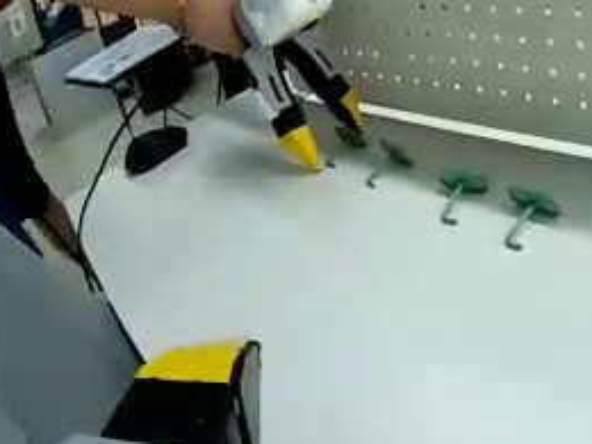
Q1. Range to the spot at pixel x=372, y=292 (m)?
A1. Around 0.321 m.

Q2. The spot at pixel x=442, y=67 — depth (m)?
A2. 0.417 m.

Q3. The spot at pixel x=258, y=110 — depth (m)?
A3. That's 0.678 m.

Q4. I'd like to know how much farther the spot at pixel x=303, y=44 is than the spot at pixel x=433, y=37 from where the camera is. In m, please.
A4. The gap is 0.063 m.

